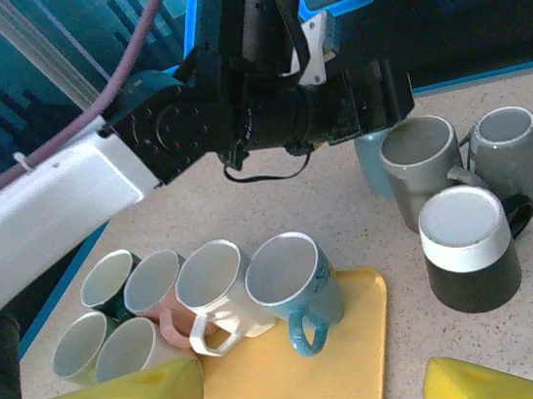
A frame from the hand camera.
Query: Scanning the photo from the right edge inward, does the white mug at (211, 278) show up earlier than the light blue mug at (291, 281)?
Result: no
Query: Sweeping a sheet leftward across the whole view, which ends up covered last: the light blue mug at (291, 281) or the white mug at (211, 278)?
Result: the white mug
